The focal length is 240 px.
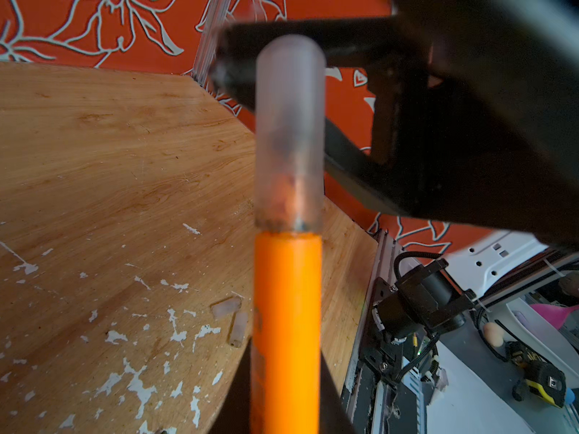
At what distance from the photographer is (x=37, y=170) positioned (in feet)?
0.953

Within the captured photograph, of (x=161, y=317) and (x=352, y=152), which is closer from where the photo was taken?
(x=352, y=152)

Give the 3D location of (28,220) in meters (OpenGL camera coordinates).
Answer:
(-0.287, -0.004, -0.253)

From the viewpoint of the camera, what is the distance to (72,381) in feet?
0.653

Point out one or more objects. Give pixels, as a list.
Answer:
- frosted clear cap (289,131)

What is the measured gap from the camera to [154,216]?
340mm

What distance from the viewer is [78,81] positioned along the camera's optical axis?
1.419 feet

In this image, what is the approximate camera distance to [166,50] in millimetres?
632

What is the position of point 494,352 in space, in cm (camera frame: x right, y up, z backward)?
(46.8, -29.0, -59.4)

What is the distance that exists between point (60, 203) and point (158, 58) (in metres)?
0.522

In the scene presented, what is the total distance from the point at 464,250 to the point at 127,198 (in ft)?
1.588

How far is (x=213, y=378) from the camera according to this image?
0.843 ft

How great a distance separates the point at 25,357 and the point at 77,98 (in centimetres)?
40.2

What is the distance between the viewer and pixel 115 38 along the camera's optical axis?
1.684ft

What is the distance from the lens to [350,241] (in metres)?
0.585

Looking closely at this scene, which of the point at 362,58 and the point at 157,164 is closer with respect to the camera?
the point at 362,58

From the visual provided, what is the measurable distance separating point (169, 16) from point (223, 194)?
0.486 meters

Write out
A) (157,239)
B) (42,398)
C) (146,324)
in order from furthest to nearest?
(157,239) > (146,324) > (42,398)
